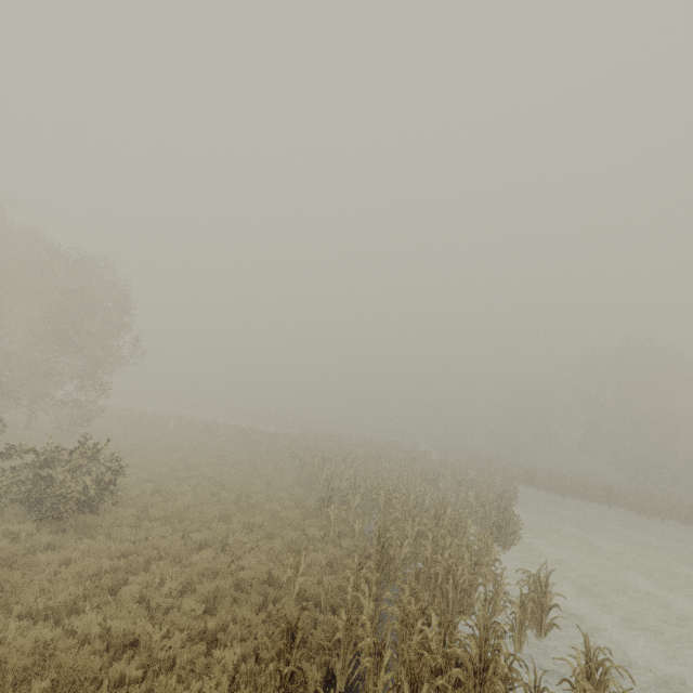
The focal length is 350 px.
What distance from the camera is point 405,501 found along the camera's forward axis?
51.4 ft

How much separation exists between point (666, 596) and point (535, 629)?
841 cm

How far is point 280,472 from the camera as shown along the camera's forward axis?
21.2 meters

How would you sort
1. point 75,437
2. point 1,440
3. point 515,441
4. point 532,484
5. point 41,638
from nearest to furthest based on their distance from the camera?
point 41,638
point 1,440
point 75,437
point 532,484
point 515,441

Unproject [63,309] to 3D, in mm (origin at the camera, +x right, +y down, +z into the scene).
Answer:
(-16957, -2237, 20750)

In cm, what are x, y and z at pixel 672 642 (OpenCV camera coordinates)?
(938, 851, 995)

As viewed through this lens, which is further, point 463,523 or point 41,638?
point 463,523

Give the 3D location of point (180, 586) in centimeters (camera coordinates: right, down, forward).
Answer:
(-379, 546, 789)

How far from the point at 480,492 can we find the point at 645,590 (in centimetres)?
688

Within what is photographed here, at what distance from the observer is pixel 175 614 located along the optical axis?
22.4 ft

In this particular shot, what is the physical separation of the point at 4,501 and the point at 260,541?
767 centimetres

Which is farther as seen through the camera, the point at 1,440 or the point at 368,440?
the point at 368,440

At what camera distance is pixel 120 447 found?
2092cm

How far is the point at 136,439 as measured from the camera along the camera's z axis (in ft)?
81.3

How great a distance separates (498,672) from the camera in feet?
17.7

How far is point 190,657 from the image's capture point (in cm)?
591

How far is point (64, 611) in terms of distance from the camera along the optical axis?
6668mm

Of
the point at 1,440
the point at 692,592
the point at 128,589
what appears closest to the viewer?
the point at 128,589

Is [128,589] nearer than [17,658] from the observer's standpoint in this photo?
No
